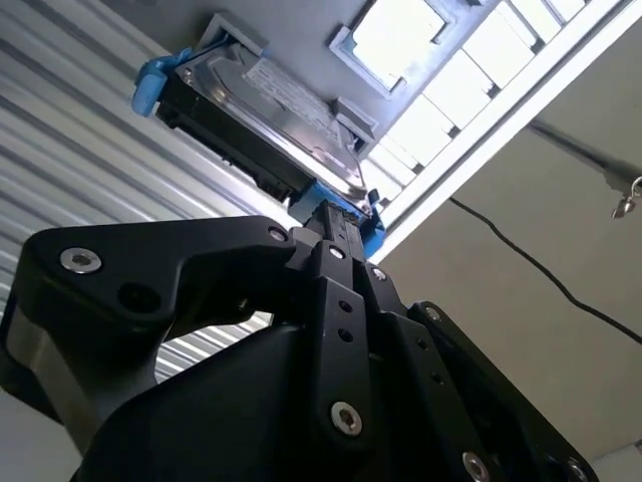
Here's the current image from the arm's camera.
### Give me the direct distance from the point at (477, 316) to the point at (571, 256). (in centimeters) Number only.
37.6

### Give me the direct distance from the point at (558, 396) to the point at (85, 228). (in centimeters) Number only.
197.7

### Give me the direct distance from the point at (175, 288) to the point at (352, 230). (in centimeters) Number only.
8.7

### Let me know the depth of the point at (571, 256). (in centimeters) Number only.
116.2

